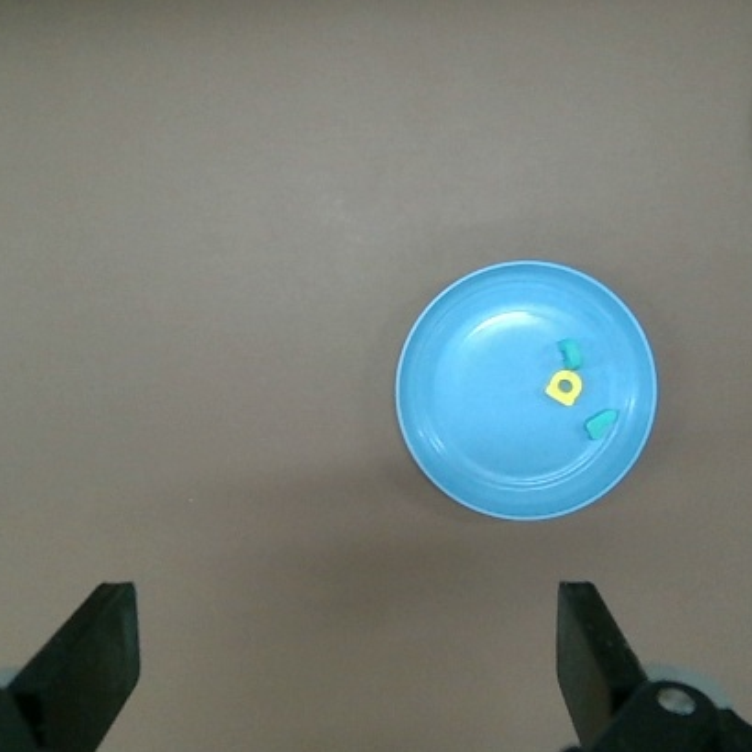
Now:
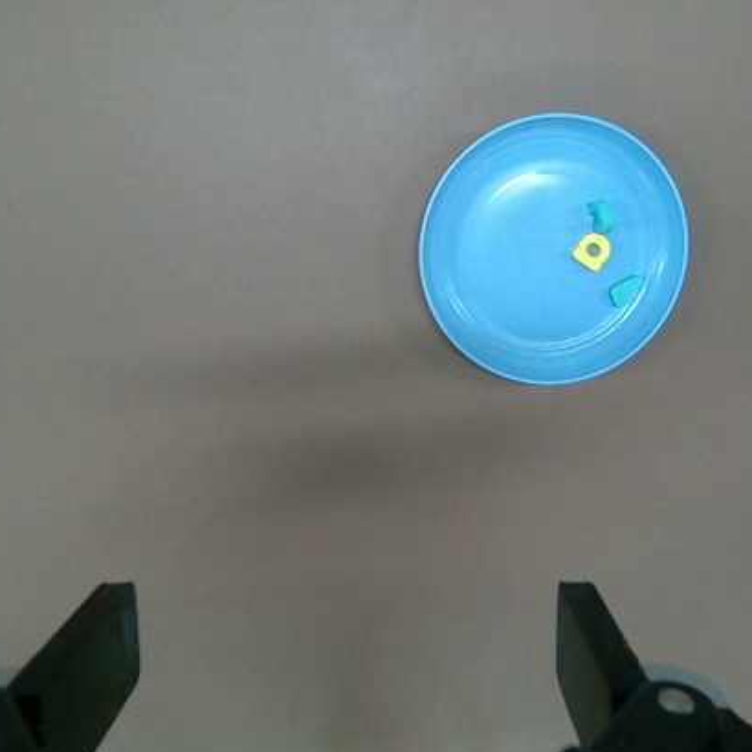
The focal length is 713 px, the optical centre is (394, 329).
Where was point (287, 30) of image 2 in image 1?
[270, 197]
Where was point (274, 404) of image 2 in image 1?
[263, 544]
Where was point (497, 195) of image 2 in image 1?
[471, 336]
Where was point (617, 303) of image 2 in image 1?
[593, 436]
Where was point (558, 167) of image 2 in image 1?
[527, 309]
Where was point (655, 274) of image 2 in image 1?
[628, 407]
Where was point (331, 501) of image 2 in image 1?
[321, 643]
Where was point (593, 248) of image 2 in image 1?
[565, 384]
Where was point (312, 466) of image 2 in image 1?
[302, 607]
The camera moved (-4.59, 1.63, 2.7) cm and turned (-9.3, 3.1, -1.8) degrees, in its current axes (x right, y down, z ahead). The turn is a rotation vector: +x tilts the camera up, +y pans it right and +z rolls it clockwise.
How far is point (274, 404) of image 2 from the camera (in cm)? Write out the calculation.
Same point in image 1: (263, 544)
Lens distortion: small
Without the rotation = (263, 544) rotated by (9.3, -3.1, 1.8) degrees = (223, 420)
Shift in x = 223 - 274 = -51 px
Pixels from centre = 223 - 394 = -171 px
Depth = (focal length * move right - pixels from centre * move ahead) / shift = (713 * (-4.59) - (-171) * 2.7) / (-51) = (-3272.67 - (-461.7)) / (-51) = -2810.97 / (-51) = 55.1 cm
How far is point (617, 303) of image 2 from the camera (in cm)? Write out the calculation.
Same point in image 1: (593, 436)
Lens distortion: small
Without the rotation = (593, 436) rotated by (9.3, -3.1, 1.8) degrees = (548, 324)
Shift in x = 548 - 617 = -69 px
Pixels from centre = 548 - 394 = 154 px
Depth = (focal length * move right - pixels from centre * move ahead) / shift = (713 * (-4.59) - 154 * 2.7) / (-69) = (-3272.67 - 415.8) / (-69) = -3688.47 / (-69) = 53.5 cm
